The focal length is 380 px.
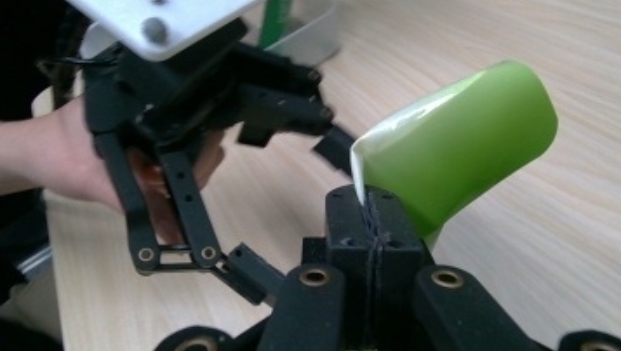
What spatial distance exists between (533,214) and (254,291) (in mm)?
189

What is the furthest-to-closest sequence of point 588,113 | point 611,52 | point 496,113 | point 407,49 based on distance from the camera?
point 407,49, point 611,52, point 588,113, point 496,113

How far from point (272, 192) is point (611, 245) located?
234 mm

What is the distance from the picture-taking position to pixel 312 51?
386mm

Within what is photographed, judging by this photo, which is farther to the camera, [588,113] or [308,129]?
[588,113]

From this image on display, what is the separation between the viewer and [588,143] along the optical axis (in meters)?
0.260

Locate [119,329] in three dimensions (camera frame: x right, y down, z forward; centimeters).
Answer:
(-14.0, 11.3, 27.6)

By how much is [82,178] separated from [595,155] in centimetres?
31.6

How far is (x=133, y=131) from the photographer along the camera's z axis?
164 millimetres

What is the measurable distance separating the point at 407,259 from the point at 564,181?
23.3cm

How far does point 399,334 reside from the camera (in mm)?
75

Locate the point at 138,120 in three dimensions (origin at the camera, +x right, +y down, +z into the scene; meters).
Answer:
(-0.071, -0.022, 0.158)

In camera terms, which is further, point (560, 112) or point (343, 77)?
point (343, 77)

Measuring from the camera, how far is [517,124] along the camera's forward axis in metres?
0.101

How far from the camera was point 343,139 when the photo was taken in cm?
19.2

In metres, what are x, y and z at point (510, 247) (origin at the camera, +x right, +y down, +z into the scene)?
(0.126, 0.045, 0.231)

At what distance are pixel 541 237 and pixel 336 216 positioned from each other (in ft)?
0.657

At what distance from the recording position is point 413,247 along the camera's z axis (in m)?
0.072

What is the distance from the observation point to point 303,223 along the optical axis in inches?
11.32

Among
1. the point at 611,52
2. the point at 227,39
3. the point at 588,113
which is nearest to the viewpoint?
the point at 227,39

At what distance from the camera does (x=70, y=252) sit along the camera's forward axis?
33.9cm

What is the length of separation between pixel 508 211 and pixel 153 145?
21.9 centimetres

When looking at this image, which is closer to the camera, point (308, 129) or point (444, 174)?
point (444, 174)
